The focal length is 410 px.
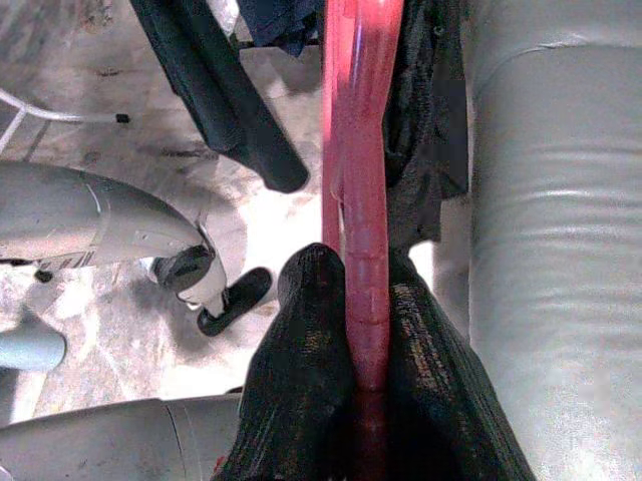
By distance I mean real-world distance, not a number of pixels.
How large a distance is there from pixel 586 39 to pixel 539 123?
0.448ft

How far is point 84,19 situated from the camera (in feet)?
4.274

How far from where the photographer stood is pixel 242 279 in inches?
33.15

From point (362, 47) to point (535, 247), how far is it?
0.397m

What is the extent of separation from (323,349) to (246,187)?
905mm

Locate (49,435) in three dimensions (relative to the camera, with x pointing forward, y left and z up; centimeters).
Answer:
(24.2, 16.3, -12.1)

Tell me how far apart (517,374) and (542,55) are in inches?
14.71

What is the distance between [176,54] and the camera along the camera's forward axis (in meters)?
0.560

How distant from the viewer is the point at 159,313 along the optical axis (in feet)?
2.860

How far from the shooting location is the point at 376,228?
0.214 feet

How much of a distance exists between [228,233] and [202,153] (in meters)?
0.238

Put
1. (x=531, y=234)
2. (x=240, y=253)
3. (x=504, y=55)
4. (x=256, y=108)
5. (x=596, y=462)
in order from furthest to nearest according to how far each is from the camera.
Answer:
(x=240, y=253), (x=256, y=108), (x=504, y=55), (x=531, y=234), (x=596, y=462)

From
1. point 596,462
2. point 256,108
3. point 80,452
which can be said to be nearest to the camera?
point 80,452

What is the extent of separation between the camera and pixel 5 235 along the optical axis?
28.8 cm

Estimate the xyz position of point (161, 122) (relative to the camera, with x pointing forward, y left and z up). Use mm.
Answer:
(1068, 423, 296)

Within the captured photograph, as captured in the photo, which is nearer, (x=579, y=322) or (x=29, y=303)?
(x=579, y=322)

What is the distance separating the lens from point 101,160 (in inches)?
41.71

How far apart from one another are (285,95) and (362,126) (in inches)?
39.92

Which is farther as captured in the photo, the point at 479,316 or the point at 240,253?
the point at 240,253

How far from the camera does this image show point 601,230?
0.387m

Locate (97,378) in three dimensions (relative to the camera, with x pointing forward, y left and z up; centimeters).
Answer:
(84.1, 46.6, -30.1)

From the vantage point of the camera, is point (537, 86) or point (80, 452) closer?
point (80, 452)

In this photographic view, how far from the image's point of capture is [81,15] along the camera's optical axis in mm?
1315
